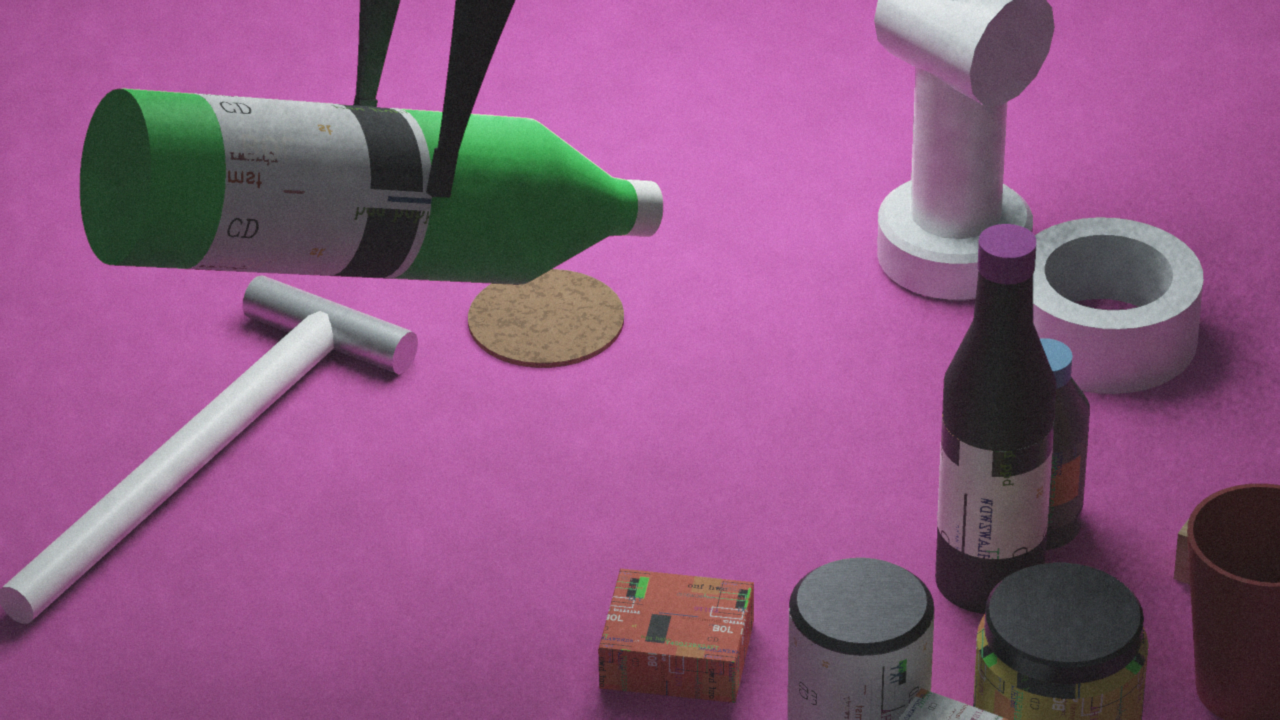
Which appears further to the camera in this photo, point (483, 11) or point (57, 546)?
point (57, 546)

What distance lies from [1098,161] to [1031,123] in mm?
59

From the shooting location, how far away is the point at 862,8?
261.5 cm

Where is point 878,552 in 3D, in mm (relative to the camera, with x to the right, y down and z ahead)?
(133, 108, 2166)

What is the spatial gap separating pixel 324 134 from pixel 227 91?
61.9 centimetres

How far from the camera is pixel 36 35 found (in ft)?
8.538

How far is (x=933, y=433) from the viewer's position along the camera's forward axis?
2250mm

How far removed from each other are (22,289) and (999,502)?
65.6cm

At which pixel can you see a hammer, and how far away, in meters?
[211,430], 2.225 meters

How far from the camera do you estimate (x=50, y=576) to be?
2.126m

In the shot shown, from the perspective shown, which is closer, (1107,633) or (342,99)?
(1107,633)

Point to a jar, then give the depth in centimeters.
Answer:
[1061,647], 194.6 centimeters

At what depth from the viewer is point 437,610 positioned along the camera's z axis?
213.2cm

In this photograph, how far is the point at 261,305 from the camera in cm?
232.5

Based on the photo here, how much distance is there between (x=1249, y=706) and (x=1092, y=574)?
12.4 centimetres

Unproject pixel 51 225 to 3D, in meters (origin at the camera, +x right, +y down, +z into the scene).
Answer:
(-0.369, -0.084, 2.427)

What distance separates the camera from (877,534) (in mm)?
2179

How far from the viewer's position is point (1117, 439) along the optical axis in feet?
7.360

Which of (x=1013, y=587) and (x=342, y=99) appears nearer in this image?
(x=1013, y=587)
